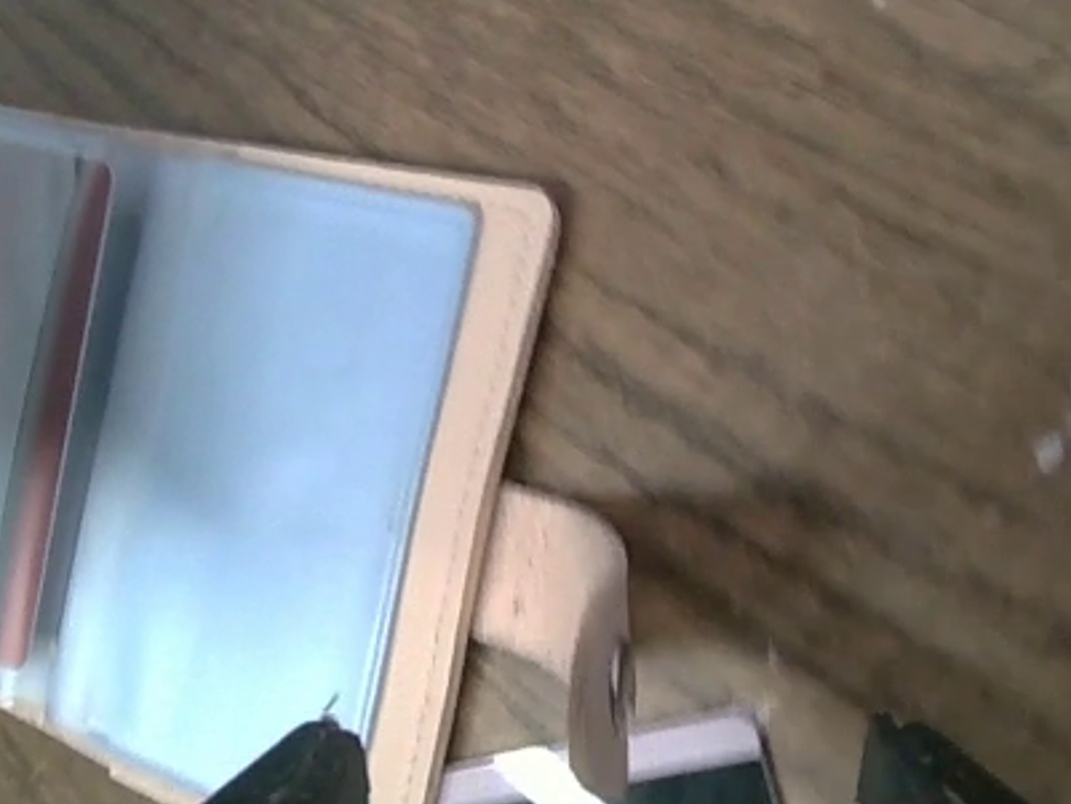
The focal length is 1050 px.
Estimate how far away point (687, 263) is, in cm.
13.7
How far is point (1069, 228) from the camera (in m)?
0.118
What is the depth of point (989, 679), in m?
0.119
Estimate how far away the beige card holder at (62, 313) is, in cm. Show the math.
Physical size: about 10.4 cm
Edges: (174, 803), (272, 151)
Size in pixels = sqrt((272 - 174)^2 + (803 - 151)^2) = 659 px
Depth = focal length * physical size / size in pixels = 1050 * 10.4 / 659 = 16.6 cm
